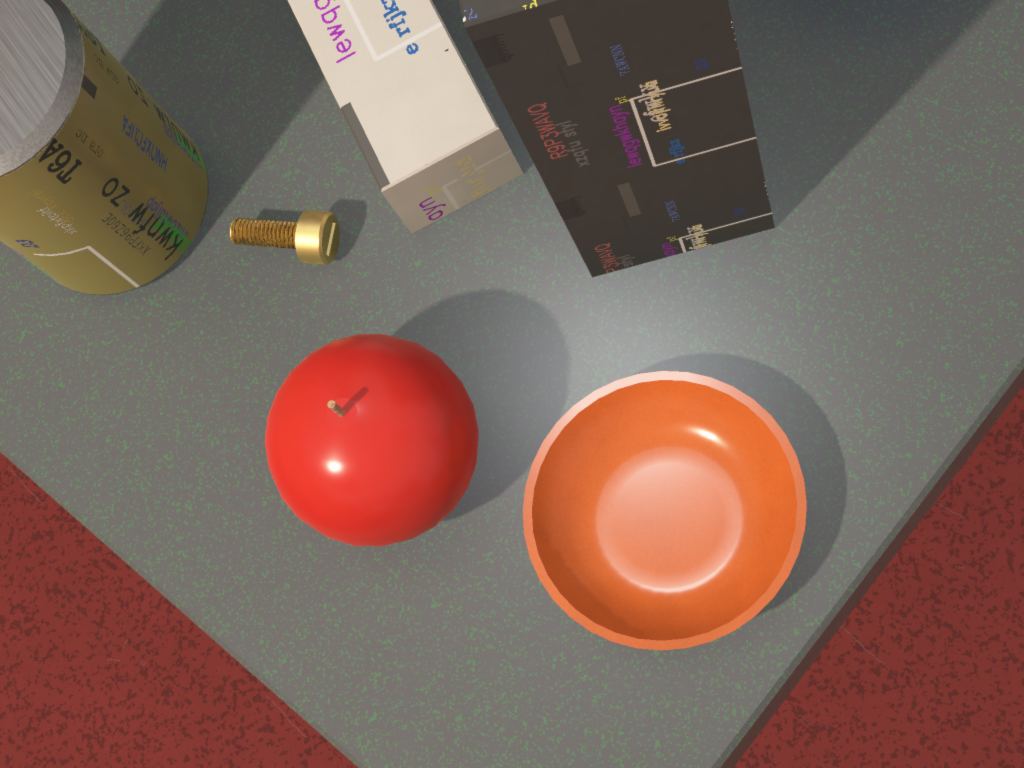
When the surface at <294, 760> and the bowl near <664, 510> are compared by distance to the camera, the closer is the bowl near <664, 510>.
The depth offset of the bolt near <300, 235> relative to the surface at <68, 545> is -69 centimeters.
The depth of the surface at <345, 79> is 59 centimeters.
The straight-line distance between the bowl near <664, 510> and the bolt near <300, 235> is 16 centimeters.
